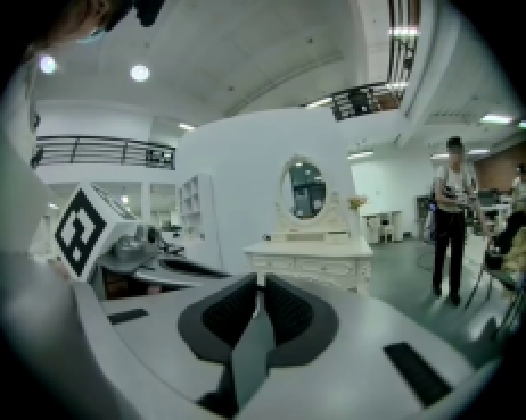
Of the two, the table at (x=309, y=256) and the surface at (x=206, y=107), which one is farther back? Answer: the surface at (x=206, y=107)
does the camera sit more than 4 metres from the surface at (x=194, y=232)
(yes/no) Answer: no
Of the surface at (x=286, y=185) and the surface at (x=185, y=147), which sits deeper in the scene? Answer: the surface at (x=185, y=147)
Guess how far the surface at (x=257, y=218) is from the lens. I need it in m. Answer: 1.51 metres
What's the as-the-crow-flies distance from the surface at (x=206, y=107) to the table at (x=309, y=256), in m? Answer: 3.76 metres
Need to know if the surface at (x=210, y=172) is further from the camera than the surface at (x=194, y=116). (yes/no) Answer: no
